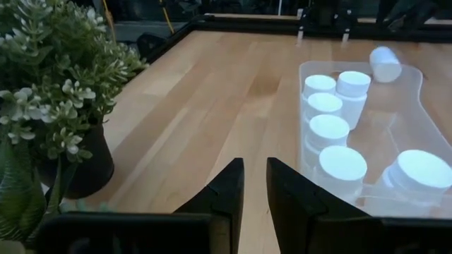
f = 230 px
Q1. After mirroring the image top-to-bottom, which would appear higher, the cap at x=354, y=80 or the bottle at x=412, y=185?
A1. the bottle

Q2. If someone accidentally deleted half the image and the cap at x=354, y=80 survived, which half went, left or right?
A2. left

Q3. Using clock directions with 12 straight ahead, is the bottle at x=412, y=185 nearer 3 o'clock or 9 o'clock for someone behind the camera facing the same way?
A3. 3 o'clock

